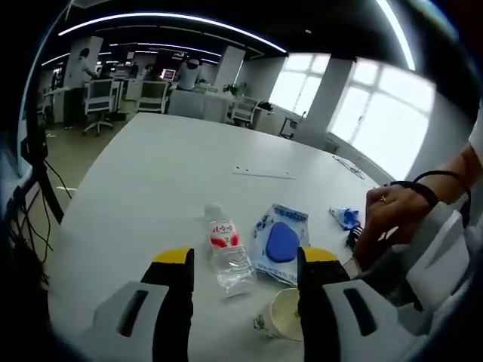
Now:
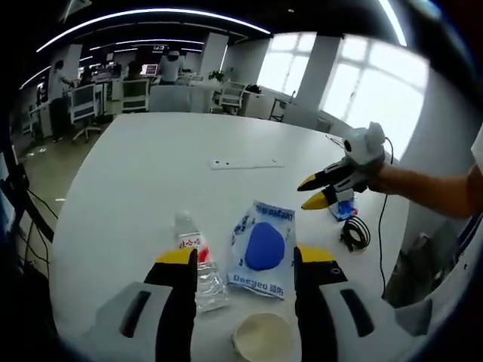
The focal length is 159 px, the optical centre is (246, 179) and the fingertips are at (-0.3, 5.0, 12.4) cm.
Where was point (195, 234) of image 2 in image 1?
[226, 221]
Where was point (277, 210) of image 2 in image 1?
[293, 213]
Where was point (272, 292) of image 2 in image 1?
[291, 281]
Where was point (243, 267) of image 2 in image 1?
[265, 257]
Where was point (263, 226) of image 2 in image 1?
[281, 225]
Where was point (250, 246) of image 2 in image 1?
[270, 241]
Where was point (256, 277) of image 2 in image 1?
[276, 267]
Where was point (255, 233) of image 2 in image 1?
[274, 230]
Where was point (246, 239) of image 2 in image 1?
[266, 235]
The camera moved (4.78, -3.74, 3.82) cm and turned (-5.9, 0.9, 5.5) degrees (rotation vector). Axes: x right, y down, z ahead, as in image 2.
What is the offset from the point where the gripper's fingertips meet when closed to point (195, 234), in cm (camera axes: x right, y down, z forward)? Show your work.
Match in image 1: (226, 221)
Lens distortion: too large to triangulate
Depth: about 22.5 cm
Right of the camera: about -7.8 cm
Down from the camera: about 8.4 cm
From the fingertips = (right, down, depth) - fingertips = (-7.8, 8.4, 22.5) - (-0.3, 5.0, 12.4) = (-7.5, 3.4, 10.1) cm
Between the fingers? no
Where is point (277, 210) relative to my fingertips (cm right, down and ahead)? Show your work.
Match in image 1: (293, 213)
Lens distortion: small
Corrected for the turn = (293, 213) rotated by (5.9, -0.9, -5.5) degrees = (292, 192)
Disparity in y = 192 - 210 = -18 px
Pixels from centre = 192 - 179 = 13 px
Depth = (focal length * move down - pixels from centre * move ahead) / disparity = (159 * (-3.74) - 13 * 3.82) / (-18) = (-594.66 - 49.66) / (-18) = -644.32 / (-18) = 35.8 cm
Right of the camera: about 7.2 cm
Down from the camera: about 7.3 cm
From the fingertips = (right, down, depth) - fingertips = (7.2, 7.3, 35.8) - (-0.3, 5.0, 12.4) = (7.5, 2.3, 23.4) cm
Between the fingers? no
